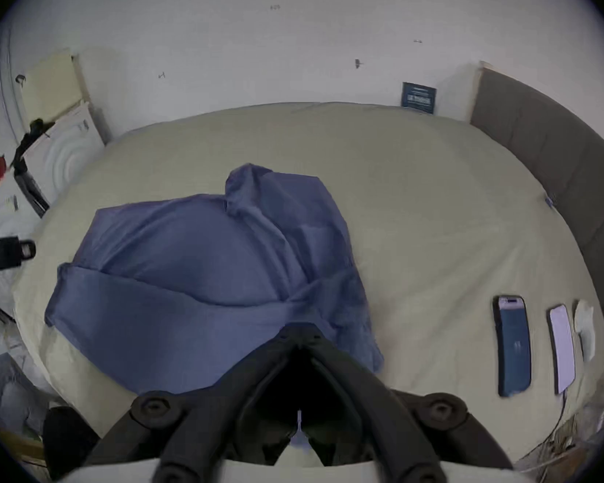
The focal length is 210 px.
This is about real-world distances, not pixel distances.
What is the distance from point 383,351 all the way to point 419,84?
1.062 metres

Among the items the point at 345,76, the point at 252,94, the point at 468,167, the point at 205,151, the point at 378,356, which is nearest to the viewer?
the point at 378,356

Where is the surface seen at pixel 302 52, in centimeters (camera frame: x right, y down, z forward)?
(-0.1, -80.0, 63.7)

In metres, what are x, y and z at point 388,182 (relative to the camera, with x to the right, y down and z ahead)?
(0.168, -0.112, 0.369)

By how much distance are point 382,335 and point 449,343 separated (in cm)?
9.3

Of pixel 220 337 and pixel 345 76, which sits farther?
pixel 345 76

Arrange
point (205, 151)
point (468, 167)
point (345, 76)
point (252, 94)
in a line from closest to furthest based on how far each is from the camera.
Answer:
point (468, 167)
point (205, 151)
point (345, 76)
point (252, 94)

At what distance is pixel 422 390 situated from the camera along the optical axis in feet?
0.548

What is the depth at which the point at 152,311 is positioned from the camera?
0.709ft

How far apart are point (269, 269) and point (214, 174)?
0.299 m

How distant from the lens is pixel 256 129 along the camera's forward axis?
0.581 m

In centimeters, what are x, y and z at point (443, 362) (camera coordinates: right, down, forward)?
(16.7, 14.5, 18.1)

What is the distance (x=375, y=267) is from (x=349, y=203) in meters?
0.125

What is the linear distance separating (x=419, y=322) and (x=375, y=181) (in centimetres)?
26.5

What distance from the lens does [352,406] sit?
4.9 centimetres

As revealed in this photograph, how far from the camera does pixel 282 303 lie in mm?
225

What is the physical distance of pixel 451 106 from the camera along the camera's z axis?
0.704 metres

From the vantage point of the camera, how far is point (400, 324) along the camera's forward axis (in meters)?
0.216

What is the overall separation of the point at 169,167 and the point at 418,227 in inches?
23.83

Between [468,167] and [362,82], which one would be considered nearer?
[468,167]

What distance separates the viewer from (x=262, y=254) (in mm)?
250

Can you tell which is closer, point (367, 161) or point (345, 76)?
point (367, 161)

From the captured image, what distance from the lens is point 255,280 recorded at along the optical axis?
0.784ft
